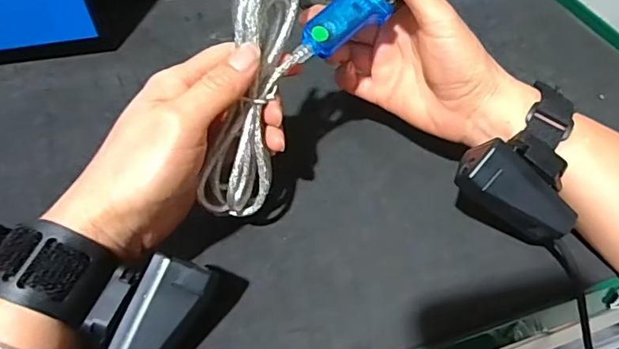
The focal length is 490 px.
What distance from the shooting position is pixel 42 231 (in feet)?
0.76

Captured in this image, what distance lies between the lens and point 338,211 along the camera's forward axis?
33.7cm

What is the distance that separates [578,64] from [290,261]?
0.34 metres

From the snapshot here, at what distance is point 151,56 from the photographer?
467 millimetres

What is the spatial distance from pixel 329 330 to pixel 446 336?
0.229 feet

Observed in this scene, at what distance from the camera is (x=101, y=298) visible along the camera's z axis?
0.24 meters

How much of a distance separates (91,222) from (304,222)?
0.446 ft

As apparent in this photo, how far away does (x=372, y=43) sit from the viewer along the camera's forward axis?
34.2cm

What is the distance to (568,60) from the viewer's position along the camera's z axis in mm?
446

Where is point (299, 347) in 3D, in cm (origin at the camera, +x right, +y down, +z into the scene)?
(-0.5, 9.6, 27.7)

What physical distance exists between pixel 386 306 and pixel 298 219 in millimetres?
86

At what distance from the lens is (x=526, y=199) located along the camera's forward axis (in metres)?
0.27

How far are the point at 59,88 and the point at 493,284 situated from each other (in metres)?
0.37

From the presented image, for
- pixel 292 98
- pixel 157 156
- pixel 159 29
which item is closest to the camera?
pixel 157 156

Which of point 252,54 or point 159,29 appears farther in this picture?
point 159,29

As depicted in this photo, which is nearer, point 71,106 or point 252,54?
point 252,54

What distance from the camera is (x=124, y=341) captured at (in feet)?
0.79

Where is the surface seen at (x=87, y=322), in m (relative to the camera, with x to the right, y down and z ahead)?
(-0.101, 0.068, 0.241)

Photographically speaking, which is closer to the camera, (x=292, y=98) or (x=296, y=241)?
(x=296, y=241)

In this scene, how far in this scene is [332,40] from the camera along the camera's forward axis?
0.30m

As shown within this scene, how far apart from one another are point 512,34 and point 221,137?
1.157 feet

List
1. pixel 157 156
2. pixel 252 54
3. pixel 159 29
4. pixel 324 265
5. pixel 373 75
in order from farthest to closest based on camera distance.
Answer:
pixel 159 29 → pixel 373 75 → pixel 324 265 → pixel 252 54 → pixel 157 156

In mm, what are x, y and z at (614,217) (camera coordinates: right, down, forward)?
(178, 25, 268)
